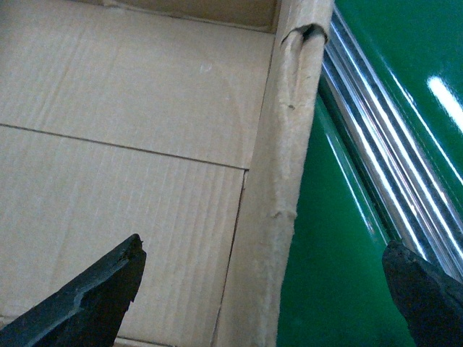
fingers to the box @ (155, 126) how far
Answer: About 0.186 m
